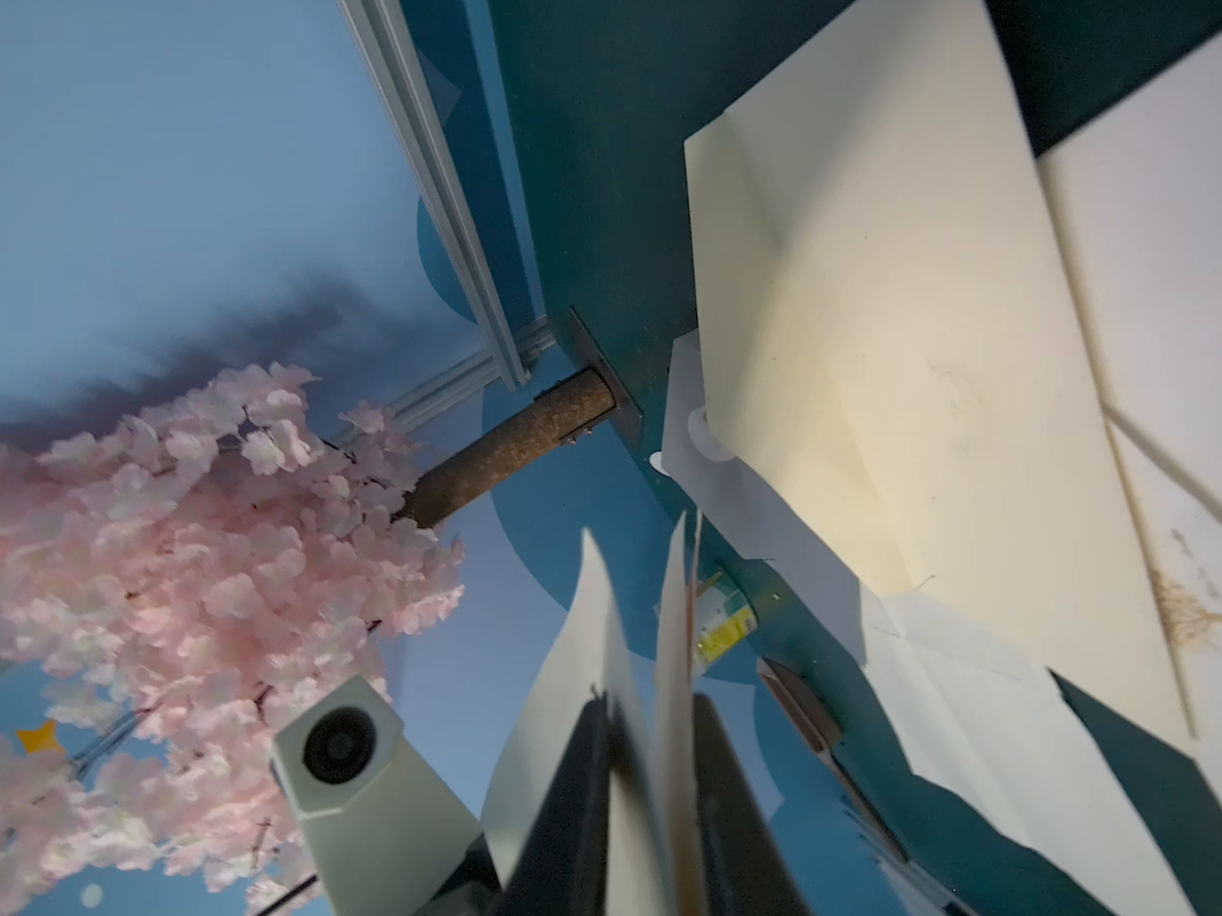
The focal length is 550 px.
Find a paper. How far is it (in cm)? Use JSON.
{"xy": [894, 359], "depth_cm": 19.4}
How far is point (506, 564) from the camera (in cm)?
76.6
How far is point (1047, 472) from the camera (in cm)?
16.2
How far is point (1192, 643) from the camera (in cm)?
15.0
